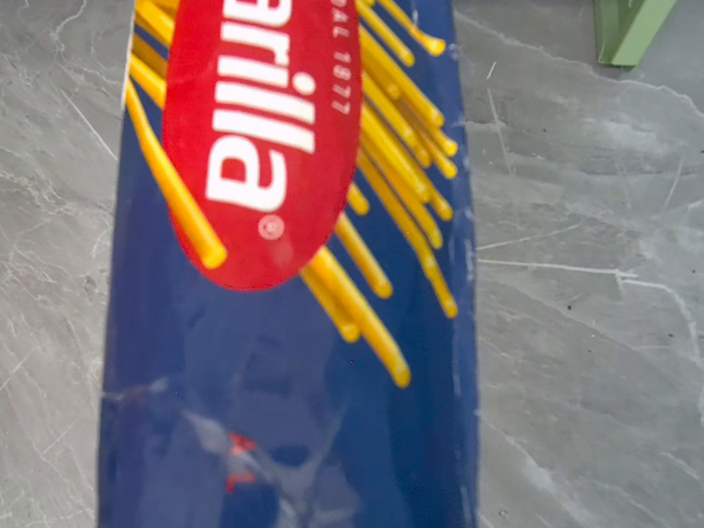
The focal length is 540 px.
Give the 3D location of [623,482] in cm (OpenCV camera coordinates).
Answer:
(11.3, 8.7, 23.5)

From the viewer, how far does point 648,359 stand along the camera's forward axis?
0.256 m

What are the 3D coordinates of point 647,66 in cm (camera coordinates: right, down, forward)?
(15.6, -9.7, 31.9)

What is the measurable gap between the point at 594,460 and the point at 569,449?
0.011m

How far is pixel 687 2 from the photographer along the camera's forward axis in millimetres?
336

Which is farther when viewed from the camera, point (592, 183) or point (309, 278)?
point (592, 183)

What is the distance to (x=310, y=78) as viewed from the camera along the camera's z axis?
86mm

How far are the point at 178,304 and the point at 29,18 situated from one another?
1.185ft

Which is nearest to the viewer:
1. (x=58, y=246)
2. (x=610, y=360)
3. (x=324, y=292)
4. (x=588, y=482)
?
(x=324, y=292)

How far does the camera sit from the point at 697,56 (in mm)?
322

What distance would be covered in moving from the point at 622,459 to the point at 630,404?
2.3 cm

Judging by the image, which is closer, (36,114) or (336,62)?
(336,62)

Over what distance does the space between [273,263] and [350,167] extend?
0.019 metres

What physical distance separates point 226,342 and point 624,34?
0.946 ft

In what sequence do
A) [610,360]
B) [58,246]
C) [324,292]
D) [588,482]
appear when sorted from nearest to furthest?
[324,292], [588,482], [610,360], [58,246]

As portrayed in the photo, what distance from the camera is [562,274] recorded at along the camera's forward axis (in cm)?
27.2

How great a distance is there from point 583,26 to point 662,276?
143 millimetres

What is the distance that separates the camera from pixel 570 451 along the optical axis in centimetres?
23.9

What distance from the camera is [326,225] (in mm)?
76

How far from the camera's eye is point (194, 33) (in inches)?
3.40

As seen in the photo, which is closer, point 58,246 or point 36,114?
point 58,246

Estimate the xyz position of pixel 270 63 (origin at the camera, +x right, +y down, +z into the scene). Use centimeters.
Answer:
(-1.3, -2.9, 8.5)

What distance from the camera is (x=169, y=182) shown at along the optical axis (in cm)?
7.6
